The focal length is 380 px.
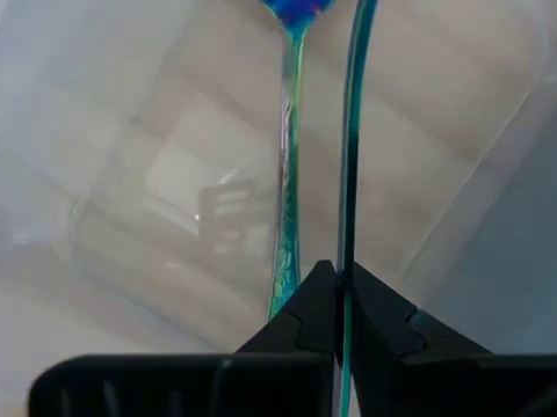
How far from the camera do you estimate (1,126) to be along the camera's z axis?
0.148 metres

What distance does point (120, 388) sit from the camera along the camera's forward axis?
0.036 meters

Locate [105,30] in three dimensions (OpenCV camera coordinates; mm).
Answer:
(-62, -64, 139)

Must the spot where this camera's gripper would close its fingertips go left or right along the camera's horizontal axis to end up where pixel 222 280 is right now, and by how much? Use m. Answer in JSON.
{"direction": "left", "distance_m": 0.041}

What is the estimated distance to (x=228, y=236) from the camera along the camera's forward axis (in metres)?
0.145

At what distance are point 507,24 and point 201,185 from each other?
4.84 inches

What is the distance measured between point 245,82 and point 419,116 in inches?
2.51

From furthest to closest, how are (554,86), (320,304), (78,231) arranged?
(78,231) → (554,86) → (320,304)

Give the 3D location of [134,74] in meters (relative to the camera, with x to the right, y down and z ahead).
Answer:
(-0.052, -0.048, 0.140)

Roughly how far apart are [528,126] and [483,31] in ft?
0.122

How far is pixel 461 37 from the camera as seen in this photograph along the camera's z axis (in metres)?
0.126

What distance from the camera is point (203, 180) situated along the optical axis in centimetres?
14.3

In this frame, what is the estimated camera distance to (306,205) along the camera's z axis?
0.460ft

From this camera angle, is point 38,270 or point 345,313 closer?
point 345,313

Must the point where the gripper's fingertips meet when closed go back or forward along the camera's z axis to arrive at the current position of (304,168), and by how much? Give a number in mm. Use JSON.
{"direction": "forward", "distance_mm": 30}

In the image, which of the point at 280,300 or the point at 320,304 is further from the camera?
the point at 280,300

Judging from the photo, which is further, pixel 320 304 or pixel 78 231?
pixel 78 231

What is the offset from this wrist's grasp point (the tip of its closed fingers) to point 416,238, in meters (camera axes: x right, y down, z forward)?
(0.033, -0.008, 0.030)

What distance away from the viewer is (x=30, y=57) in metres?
0.143

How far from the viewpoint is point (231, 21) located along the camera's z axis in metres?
0.134

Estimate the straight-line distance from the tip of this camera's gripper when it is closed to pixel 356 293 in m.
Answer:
0.024

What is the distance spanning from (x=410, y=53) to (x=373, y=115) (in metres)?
0.025

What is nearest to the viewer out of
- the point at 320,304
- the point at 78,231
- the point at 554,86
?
the point at 320,304

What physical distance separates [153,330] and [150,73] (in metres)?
0.099

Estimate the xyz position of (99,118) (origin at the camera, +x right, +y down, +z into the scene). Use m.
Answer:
(-0.066, -0.033, 0.144)

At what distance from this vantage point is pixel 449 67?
0.419 ft

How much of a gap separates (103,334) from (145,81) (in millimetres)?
101
